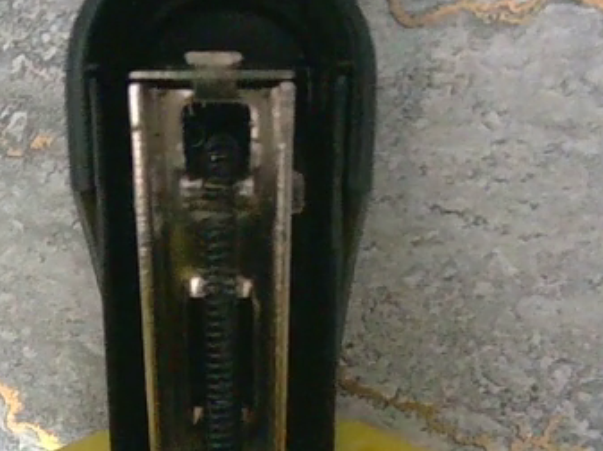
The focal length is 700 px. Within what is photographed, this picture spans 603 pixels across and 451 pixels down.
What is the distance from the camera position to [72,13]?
0.271 ft

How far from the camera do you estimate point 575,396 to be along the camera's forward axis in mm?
96

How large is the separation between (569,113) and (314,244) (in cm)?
3.8

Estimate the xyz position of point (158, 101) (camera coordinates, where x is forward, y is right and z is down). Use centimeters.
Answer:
(6.3, -1.3, -1.2)

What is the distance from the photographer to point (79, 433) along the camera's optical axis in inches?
3.87

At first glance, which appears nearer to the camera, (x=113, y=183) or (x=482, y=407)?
(x=113, y=183)

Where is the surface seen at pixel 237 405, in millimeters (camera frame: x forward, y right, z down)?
(70, -7, 18)

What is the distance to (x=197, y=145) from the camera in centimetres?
6.5

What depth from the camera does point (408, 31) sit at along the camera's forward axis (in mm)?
83

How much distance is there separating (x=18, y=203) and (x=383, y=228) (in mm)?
48

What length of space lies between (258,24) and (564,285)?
50 mm

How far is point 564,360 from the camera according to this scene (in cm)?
9.5

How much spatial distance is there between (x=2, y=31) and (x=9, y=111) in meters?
0.010

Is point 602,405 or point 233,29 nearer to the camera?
point 233,29

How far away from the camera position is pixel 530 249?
0.297 ft

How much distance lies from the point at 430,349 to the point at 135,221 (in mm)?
47

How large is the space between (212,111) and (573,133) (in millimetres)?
46

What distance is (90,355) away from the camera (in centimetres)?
9.5

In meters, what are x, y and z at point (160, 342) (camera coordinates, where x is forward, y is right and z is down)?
(0.068, -0.014, 0.011)

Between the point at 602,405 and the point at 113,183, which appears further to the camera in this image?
the point at 602,405

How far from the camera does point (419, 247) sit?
0.091m
